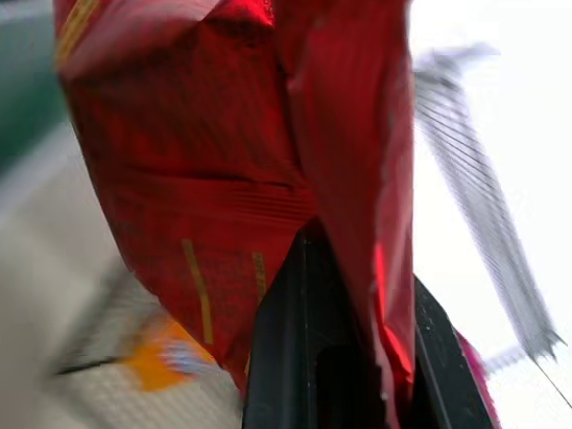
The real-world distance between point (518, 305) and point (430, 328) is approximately 23in.
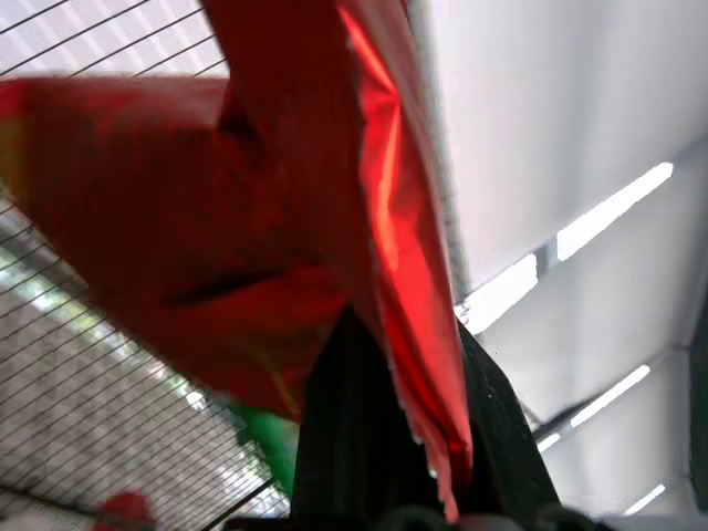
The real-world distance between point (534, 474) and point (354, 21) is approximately 3in.
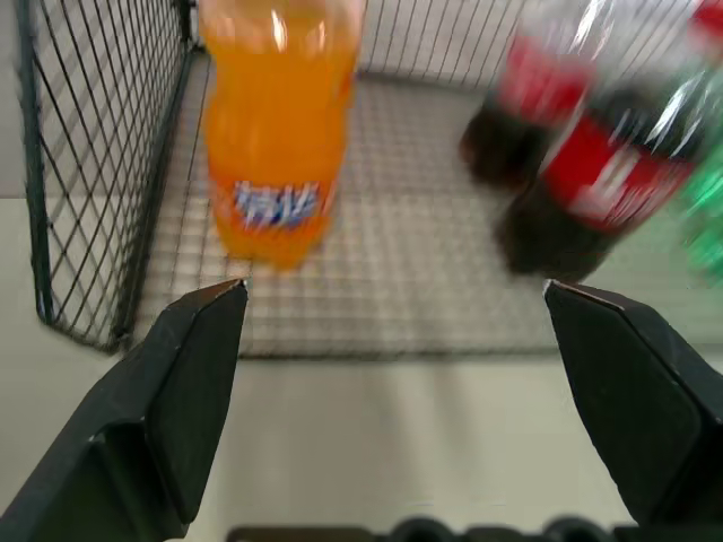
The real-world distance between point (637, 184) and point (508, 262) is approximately 4in.
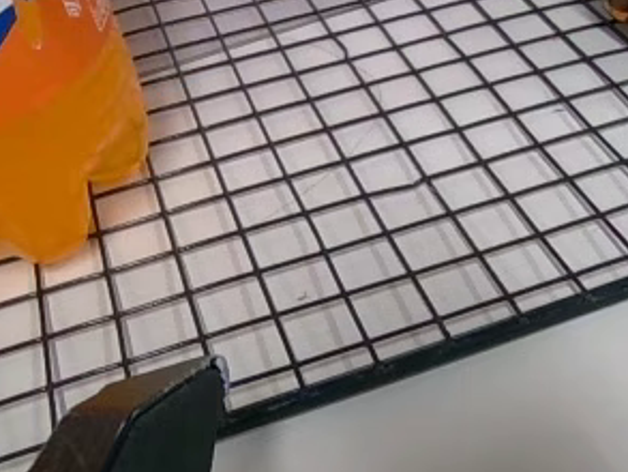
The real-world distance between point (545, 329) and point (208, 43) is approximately 5in.
